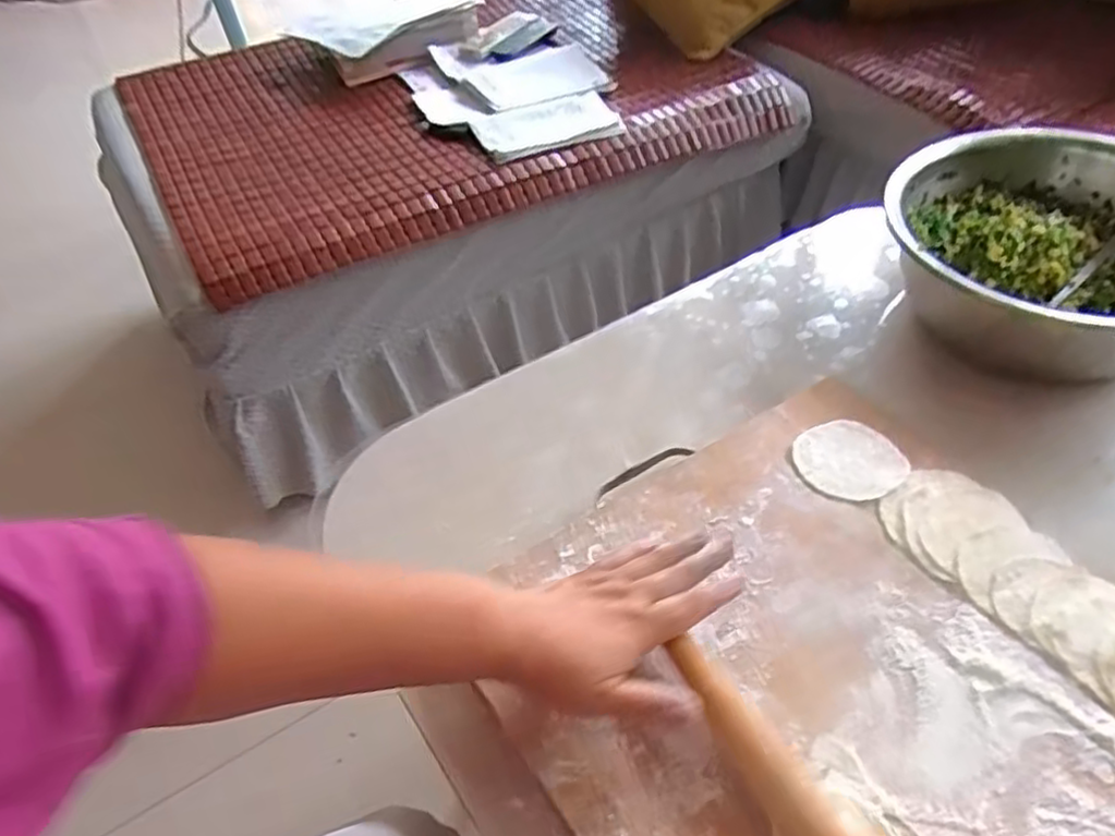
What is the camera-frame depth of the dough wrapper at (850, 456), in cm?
53.6
